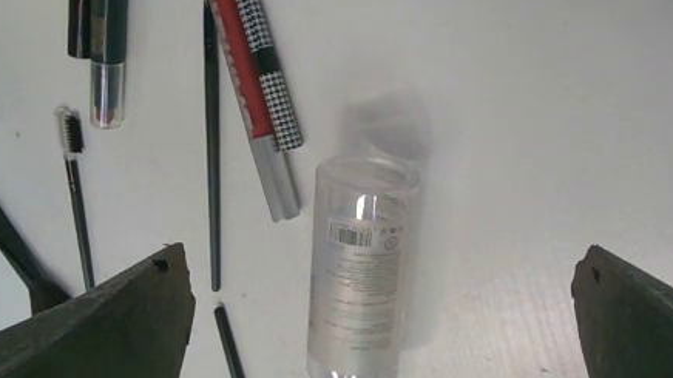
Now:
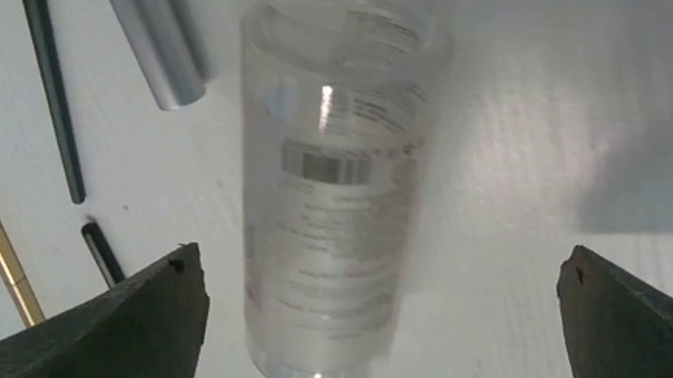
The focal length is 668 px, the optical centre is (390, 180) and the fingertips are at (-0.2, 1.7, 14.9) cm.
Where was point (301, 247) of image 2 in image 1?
[337, 284]
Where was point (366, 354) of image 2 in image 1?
[376, 368]
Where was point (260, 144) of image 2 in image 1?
[320, 231]
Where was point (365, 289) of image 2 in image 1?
[372, 315]
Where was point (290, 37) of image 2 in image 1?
[341, 173]
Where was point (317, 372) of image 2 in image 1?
[346, 375]
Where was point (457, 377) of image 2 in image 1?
out of view
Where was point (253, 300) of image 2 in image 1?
[312, 326]
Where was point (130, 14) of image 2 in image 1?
[264, 168]
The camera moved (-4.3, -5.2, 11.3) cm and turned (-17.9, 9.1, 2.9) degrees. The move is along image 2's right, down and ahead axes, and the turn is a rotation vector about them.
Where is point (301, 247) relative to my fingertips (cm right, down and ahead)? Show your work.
Match in image 1: (337, 284)
Lens distortion: small
Without the rotation = (337, 284) rotated by (17.9, -9.1, -2.9) degrees = (227, 79)
Disparity in y = 79 - 247 = -168 px
Pixels from centre = 79 - 180 = -101 px
Depth = (focal length * move down - pixels from centre * move ahead) / disparity = (668 * (-5.2) - (-101) * 11.3) / (-168) = (-3473.6 - (-1141.3)) / (-168) = -2332.3 / (-168) = 13.9 cm
Right of the camera = (x - centre x) * depth / focal length = (301 - 390) * 13.9 / 668 = -1.9 cm
Down from the camera = (y - centre y) * depth / focal length = (247 - 180) * 13.9 / 668 = 1.4 cm
From the fingertips = (right, down, depth) - fingertips = (-1.9, 1.4, 13.9) - (-0.2, 1.7, 14.9) = (-1.7, -0.3, -1.0) cm
Would the fingertips close on that exact spot? yes
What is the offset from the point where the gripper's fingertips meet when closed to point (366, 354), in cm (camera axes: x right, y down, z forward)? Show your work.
Match in image 1: (376, 368)
Lens distortion: small
Without the rotation = (376, 368) rotated by (17.9, -9.1, -2.9) degrees = (274, 159)
Disparity in y = 159 - 354 = -195 px
Pixels from centre = 159 - 180 = -21 px
Depth = (focal length * move down - pixels from centre * move ahead) / disparity = (668 * (-5.2) - (-21) * 11.3) / (-195) = (-3473.6 - (-237.3)) / (-195) = -3236.3 / (-195) = 16.6 cm
Right of the camera = (x - centre x) * depth / focal length = (366 - 390) * 16.6 / 668 = -0.6 cm
Down from the camera = (y - centre y) * depth / focal length = (354 - 180) * 16.6 / 668 = 4.3 cm
From the fingertips = (right, down, depth) - fingertips = (-0.6, 4.3, 16.6) - (-0.2, 1.7, 14.9) = (-0.4, 2.6, 1.7) cm
Would the fingertips close on that exact spot? no
